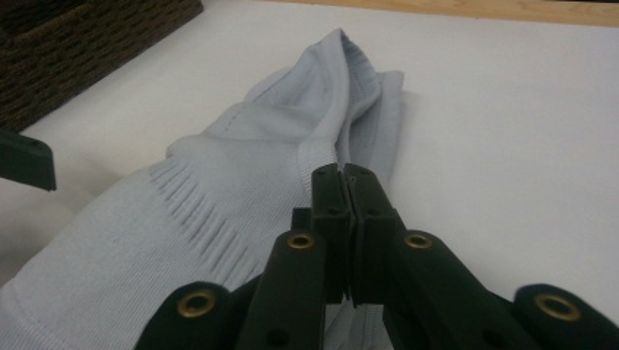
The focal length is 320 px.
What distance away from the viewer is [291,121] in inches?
7.84

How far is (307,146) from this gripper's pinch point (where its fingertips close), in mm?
54

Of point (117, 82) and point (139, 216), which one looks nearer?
point (139, 216)

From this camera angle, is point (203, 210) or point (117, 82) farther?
point (117, 82)

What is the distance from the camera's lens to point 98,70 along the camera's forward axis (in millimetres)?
363

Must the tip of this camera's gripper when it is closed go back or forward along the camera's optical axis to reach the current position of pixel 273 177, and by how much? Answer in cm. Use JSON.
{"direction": "forward", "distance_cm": 4.8}

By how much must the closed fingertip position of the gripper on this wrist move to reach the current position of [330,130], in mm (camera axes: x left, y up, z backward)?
(-3, 30, -57)

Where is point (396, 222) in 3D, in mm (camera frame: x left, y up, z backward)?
(-22, -12, -78)

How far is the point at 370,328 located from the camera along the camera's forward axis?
138 millimetres

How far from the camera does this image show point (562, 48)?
0.896 feet

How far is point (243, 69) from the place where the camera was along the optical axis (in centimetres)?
33.4

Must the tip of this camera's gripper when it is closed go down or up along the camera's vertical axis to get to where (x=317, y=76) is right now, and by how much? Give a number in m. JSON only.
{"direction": "up", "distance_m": 0.071}

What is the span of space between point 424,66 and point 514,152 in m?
0.119

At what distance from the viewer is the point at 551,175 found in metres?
0.194

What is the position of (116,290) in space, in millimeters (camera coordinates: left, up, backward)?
(78, -47, -127)

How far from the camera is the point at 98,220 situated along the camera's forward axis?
0.152 meters

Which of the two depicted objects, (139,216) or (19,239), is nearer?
(139,216)

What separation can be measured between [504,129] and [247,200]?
0.619 feet

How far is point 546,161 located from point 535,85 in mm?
82

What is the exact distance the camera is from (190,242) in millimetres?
140

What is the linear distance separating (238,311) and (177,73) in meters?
0.349

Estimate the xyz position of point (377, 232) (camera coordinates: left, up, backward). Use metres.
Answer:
(-0.017, -0.014, -0.078)

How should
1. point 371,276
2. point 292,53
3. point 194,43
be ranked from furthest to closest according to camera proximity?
point 194,43
point 292,53
point 371,276

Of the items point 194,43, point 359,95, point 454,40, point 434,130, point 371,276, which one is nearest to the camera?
point 371,276

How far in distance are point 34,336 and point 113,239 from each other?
4.2 centimetres

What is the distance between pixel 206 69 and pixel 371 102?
218 millimetres

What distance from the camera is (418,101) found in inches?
10.18
